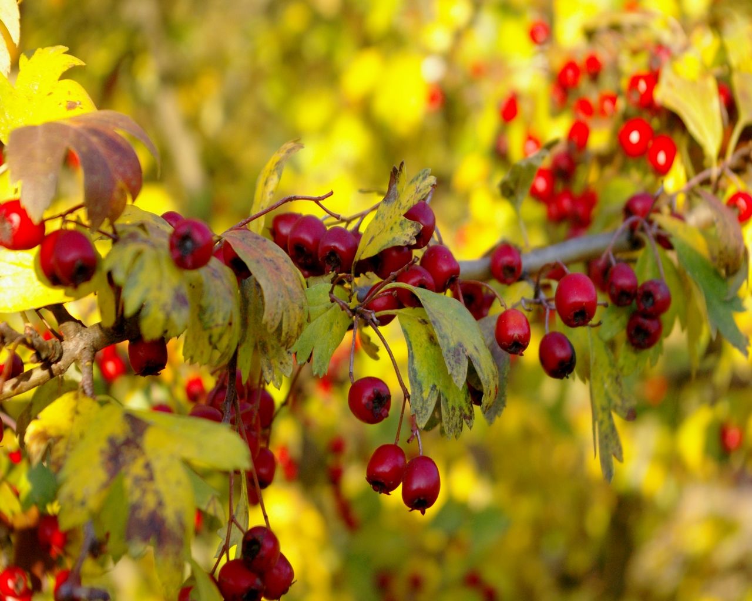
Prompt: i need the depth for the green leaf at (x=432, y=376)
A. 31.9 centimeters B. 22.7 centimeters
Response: B.

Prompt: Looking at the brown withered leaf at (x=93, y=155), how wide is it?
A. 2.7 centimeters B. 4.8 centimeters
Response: A.

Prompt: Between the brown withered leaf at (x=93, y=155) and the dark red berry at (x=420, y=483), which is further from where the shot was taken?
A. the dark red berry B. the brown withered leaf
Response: A.

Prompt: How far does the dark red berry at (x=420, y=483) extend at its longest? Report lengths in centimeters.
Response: 1.1 centimeters.

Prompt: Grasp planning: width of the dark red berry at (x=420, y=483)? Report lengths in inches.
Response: 0.3 inches.

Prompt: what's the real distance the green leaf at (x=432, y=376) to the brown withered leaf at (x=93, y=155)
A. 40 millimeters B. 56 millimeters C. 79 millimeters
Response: C.

